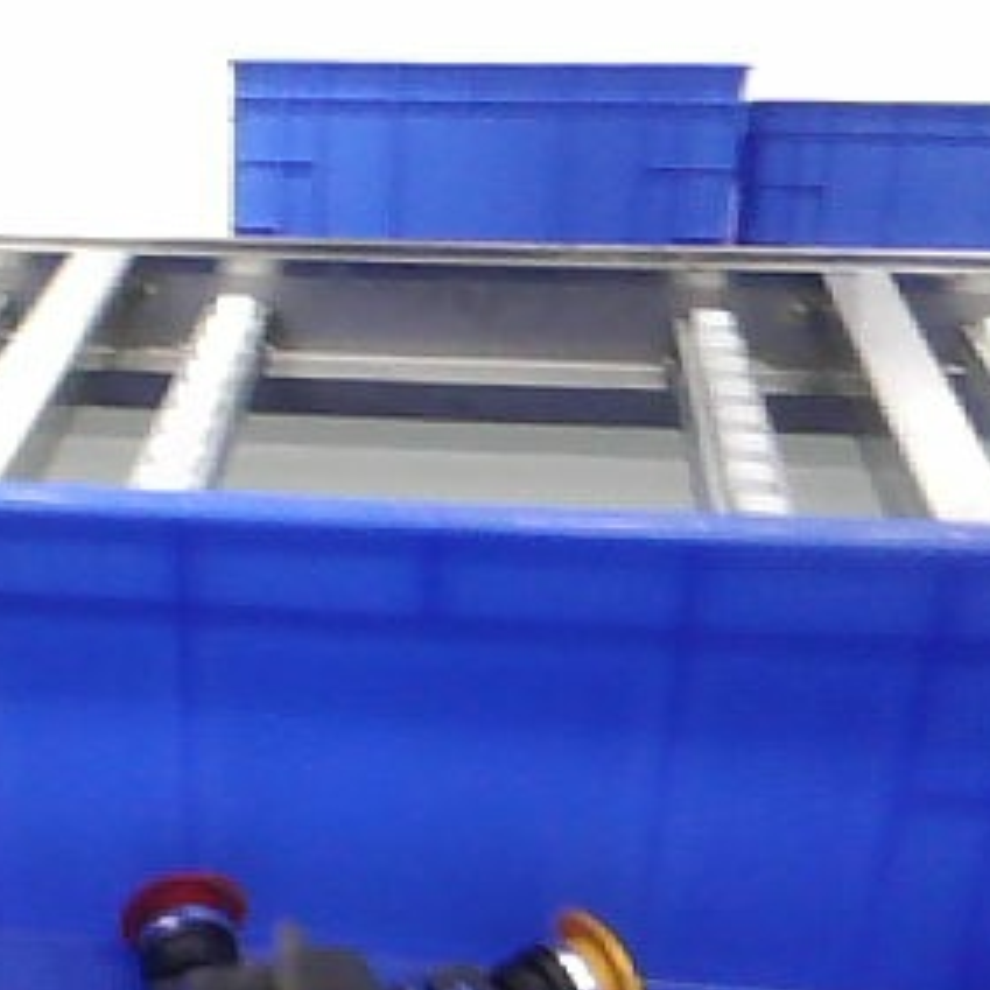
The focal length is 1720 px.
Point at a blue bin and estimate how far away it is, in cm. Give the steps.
Position in the image: (540, 152)
Opposite edges: (235, 150), (735, 156)
Size in pixels = √((735 - 235)² + (156 - 150)²) = 500 px
Physical size ≈ 41.8 cm
Distance = focal length · physical size / size in pixels = 1720 · 41.8 / 500 = 143.8 cm
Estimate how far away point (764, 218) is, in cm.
174.5
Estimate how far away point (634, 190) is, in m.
1.456
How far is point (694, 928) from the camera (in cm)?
52.1
